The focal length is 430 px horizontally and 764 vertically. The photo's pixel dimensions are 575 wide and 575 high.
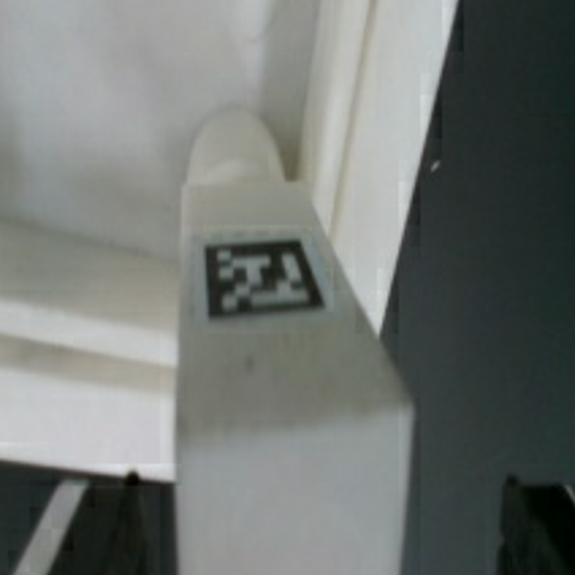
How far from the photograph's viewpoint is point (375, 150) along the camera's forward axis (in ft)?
0.397

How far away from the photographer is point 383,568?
0.206 feet

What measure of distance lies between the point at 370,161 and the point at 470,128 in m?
0.055

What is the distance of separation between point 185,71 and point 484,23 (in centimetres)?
9.9

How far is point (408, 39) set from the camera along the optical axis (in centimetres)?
11.2

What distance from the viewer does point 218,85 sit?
13.7 cm

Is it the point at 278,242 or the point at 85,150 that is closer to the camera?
the point at 278,242

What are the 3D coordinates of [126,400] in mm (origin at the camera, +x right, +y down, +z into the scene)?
(-51, 20, 136)

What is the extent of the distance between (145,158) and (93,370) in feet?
0.135

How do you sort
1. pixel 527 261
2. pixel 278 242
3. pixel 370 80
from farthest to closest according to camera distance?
1. pixel 527 261
2. pixel 370 80
3. pixel 278 242

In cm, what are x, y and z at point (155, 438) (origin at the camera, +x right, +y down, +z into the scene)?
(-4.3, 2.8, 14.2)

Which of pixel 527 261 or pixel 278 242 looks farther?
pixel 527 261

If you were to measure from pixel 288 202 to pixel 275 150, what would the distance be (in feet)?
0.128

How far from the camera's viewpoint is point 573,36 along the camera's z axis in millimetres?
149

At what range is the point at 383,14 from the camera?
0.360 feet

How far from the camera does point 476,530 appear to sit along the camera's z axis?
22.1 cm

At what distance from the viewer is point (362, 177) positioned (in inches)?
4.86

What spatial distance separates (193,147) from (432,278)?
98 millimetres

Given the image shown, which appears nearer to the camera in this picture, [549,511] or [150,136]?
[549,511]

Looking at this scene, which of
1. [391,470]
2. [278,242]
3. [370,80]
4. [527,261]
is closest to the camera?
[391,470]

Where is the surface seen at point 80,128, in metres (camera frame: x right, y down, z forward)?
(-0.065, -0.028, 0.136)

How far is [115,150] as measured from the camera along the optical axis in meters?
0.140

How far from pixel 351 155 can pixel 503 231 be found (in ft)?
0.275
